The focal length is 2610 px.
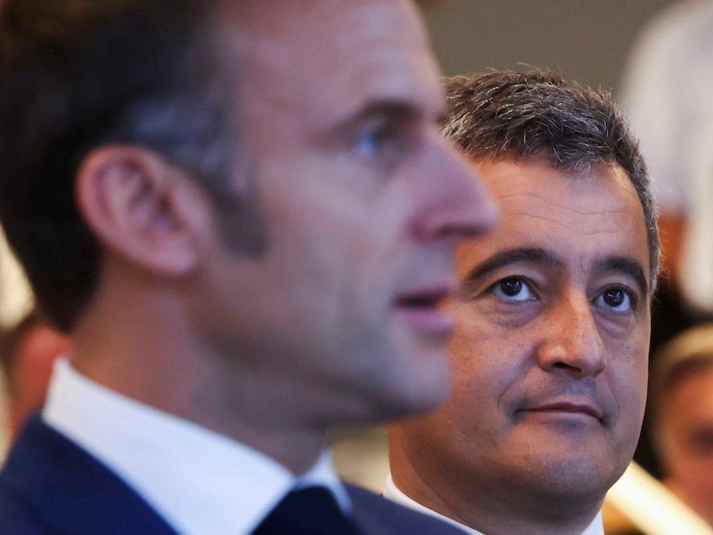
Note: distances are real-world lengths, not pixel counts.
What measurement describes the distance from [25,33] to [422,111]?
270 millimetres

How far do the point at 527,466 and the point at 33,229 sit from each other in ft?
2.41

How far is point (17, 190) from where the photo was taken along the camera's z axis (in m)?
1.75

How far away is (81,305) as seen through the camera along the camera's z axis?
1.79m

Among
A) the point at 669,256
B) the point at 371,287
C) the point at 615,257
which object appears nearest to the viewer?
the point at 371,287

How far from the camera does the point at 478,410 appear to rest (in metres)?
2.45

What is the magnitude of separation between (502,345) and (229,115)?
0.83 metres

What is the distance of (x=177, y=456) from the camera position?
1.69m

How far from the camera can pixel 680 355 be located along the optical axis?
5021 mm

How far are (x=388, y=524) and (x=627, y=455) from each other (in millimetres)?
475

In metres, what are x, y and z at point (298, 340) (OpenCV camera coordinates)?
(-0.04, 0.05, 1.69)

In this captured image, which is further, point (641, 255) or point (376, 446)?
point (376, 446)

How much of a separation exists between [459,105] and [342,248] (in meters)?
1.04

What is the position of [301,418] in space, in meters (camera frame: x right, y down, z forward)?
(-0.04, 0.10, 1.73)

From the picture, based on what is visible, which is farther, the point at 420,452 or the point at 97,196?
the point at 420,452

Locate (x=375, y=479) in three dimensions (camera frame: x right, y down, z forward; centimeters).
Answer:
(5, 58, 710)

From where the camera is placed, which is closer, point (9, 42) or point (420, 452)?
point (9, 42)

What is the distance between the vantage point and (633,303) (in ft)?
8.45

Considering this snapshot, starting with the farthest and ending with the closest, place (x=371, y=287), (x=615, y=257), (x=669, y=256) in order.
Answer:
(x=669, y=256) → (x=615, y=257) → (x=371, y=287)

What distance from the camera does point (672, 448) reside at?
4.88 m

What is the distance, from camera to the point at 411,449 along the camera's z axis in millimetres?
2592

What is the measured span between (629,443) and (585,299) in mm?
147

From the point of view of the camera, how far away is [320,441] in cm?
179
